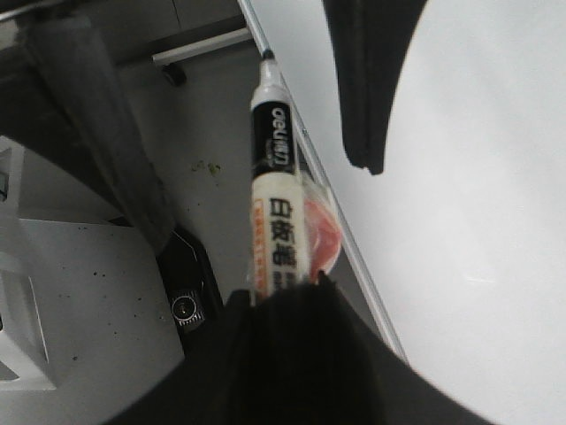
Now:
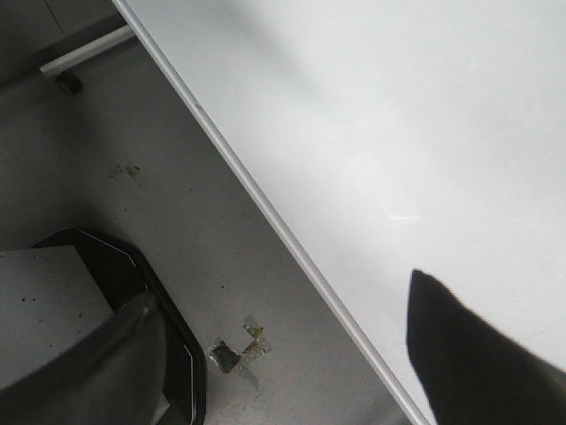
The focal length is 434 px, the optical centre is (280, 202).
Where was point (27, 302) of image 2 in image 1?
[98, 276]
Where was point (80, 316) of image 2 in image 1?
[139, 300]
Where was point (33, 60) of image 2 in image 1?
[147, 48]
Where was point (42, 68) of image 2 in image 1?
[154, 57]
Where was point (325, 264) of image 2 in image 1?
[403, 324]
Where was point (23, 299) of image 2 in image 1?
[95, 273]
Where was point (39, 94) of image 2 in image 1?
[146, 79]
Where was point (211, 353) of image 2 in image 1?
hidden
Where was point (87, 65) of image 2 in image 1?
[194, 61]
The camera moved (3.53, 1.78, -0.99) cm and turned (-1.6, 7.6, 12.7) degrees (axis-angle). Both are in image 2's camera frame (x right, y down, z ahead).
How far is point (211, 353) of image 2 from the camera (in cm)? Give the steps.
In image 1: hidden, so can't triangulate
Depth: about 103.8 cm
